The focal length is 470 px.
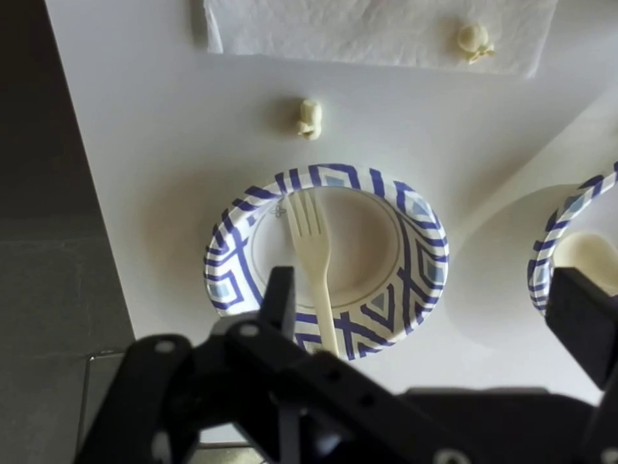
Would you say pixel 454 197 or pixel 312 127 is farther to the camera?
pixel 454 197

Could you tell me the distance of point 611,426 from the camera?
73mm

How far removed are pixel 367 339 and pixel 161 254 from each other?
153mm

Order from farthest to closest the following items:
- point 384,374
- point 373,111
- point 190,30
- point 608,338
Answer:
point 384,374 > point 373,111 > point 190,30 > point 608,338

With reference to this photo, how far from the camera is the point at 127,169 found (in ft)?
0.957

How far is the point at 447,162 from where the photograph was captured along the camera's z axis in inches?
11.47

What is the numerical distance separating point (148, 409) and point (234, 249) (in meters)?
0.202

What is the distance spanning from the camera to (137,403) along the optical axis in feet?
0.300

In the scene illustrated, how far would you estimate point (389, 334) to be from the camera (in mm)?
326

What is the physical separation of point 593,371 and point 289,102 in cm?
20.2

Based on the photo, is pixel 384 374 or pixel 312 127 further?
pixel 384 374

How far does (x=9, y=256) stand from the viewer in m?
1.149

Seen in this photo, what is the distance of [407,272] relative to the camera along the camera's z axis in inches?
12.40

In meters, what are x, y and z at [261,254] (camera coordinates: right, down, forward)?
(-0.032, 0.015, 0.319)

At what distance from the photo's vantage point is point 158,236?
0.318 metres

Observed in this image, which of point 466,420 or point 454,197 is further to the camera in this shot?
point 454,197

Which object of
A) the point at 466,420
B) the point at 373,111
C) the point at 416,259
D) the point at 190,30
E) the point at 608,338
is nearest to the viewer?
the point at 466,420

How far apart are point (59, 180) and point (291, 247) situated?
0.448m

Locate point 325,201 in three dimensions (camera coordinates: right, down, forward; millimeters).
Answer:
(11, -20, 302)

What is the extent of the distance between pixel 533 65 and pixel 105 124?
0.244 m

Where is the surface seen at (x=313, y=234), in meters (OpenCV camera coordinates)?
(0.003, 0.001, 0.311)

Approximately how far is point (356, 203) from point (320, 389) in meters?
0.223

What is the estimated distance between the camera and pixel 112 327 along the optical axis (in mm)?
1270
